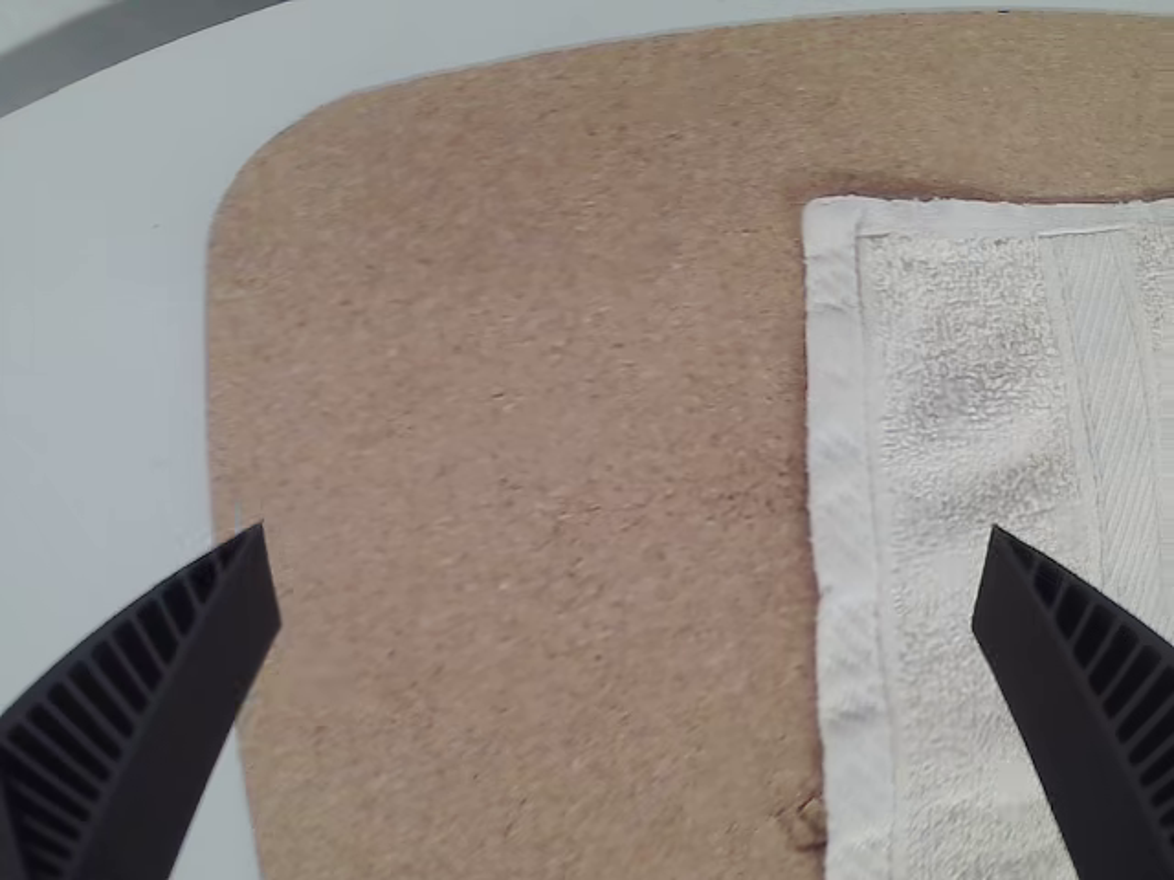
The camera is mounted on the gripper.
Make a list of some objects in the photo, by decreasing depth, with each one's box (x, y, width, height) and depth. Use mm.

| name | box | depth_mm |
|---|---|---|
| brown cork mat | [209, 15, 963, 865] | 217 |
| white towel | [803, 198, 371, 682] | 213 |

